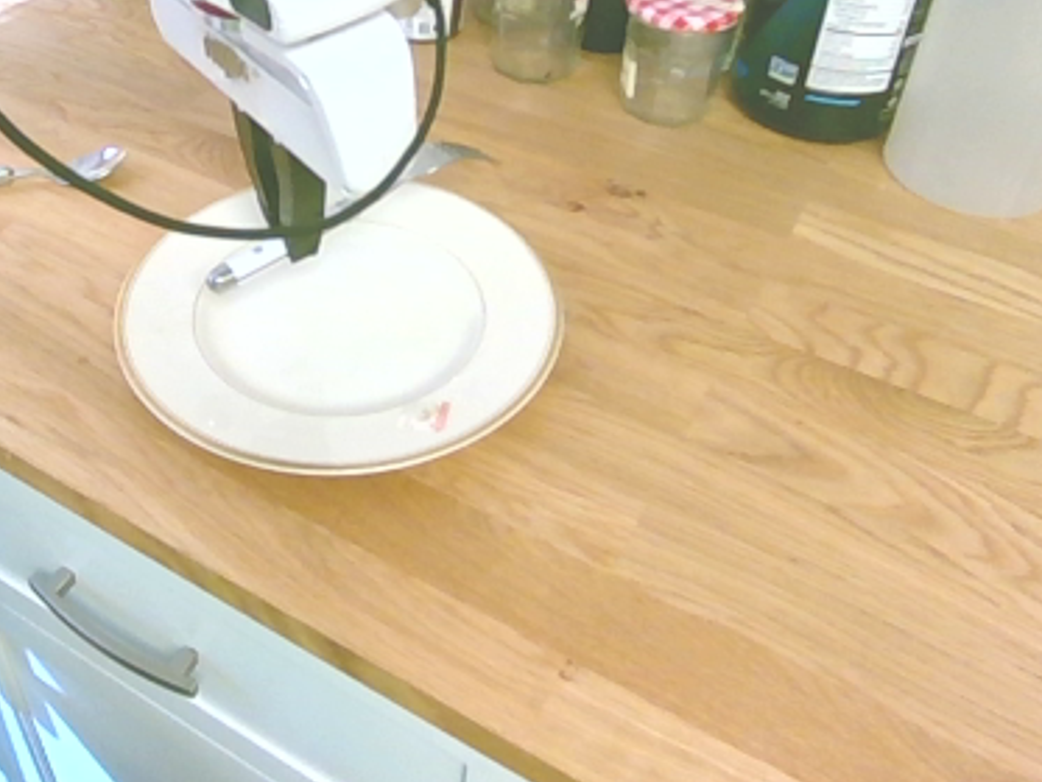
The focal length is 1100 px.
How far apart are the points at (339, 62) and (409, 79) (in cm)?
3.5
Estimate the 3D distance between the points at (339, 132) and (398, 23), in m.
0.05
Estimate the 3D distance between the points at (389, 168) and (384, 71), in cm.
4.6
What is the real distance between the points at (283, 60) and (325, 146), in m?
0.04
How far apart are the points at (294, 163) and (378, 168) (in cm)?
8.5
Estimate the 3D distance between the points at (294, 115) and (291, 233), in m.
0.10
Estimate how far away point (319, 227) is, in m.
0.60
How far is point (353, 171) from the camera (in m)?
0.47
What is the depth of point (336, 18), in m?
0.44
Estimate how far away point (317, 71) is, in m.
0.45
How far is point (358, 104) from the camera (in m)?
0.46
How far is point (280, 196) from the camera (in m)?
0.58
